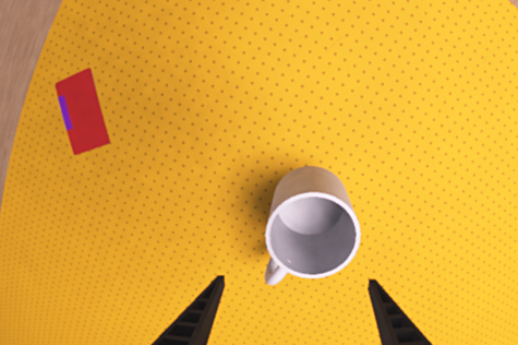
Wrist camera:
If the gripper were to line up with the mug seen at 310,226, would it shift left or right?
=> Right.
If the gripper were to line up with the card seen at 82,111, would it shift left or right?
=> Left.
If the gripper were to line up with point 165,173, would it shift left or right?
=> Left.
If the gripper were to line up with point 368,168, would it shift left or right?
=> Right.
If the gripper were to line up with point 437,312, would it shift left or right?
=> Right.
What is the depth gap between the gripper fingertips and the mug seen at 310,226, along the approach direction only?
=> 18.7 centimeters.
